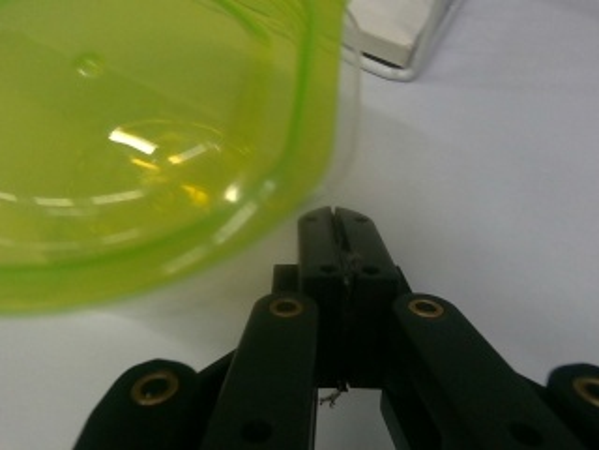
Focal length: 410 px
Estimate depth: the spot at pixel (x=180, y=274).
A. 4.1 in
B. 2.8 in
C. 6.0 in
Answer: A
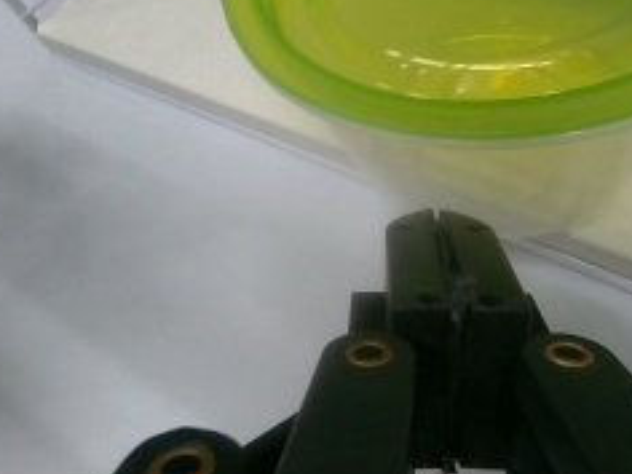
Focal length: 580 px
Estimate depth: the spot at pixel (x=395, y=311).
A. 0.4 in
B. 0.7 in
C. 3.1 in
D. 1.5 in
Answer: C
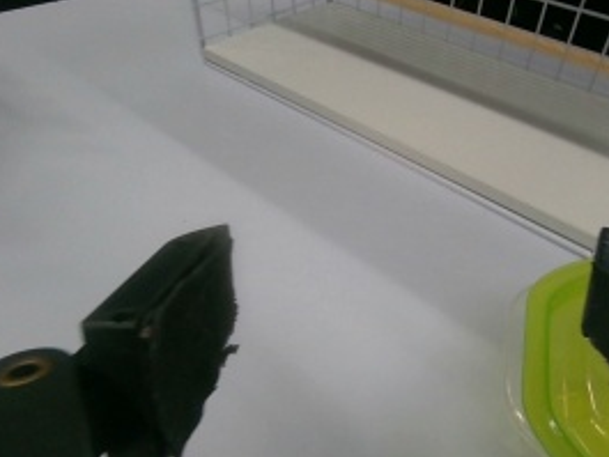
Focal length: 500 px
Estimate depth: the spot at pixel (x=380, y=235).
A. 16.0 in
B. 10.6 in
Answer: B
